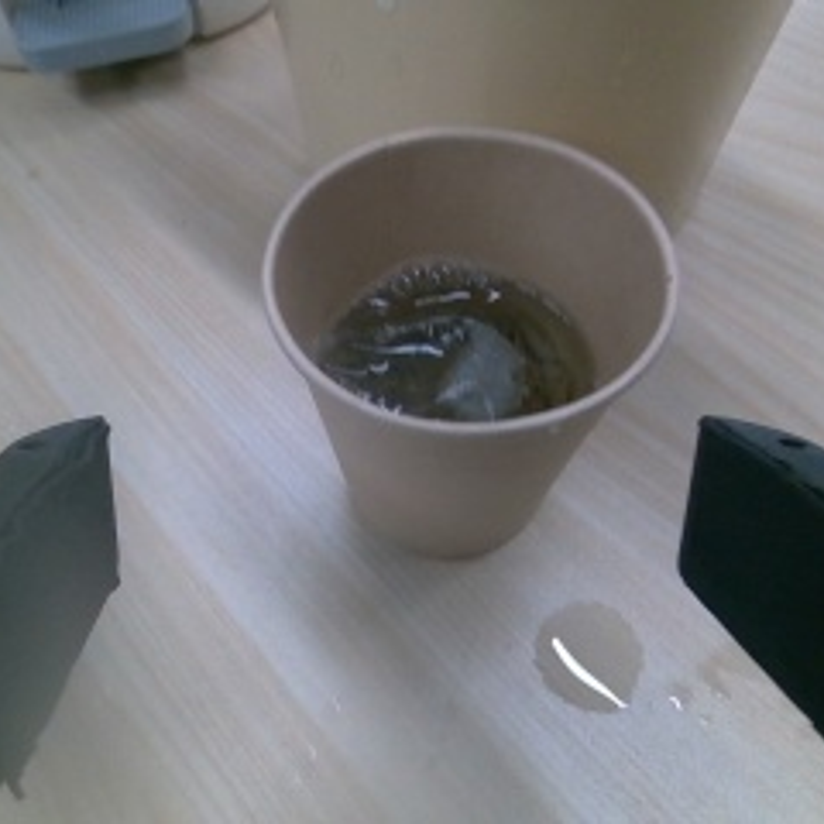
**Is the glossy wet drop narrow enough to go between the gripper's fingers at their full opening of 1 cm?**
no

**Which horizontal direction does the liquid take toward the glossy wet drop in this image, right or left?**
right

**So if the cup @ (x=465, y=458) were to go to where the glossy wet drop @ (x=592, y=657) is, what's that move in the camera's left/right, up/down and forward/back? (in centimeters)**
3.9 cm to the right, 5.0 cm down, 4.8 cm forward

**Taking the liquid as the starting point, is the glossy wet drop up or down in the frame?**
down

